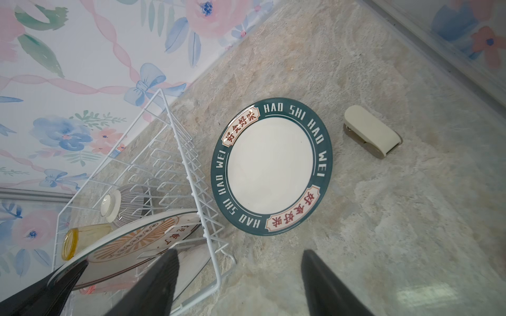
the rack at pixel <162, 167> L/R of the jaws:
Left
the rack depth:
46.9 cm
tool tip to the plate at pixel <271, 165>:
20.2 cm
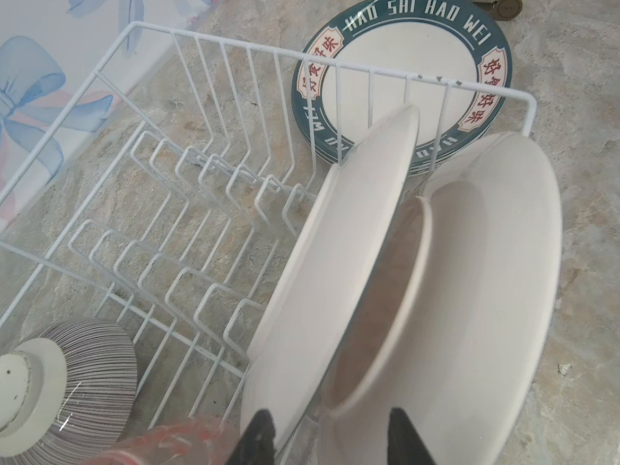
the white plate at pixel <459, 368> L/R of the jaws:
Right
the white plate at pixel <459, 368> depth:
10.8 cm
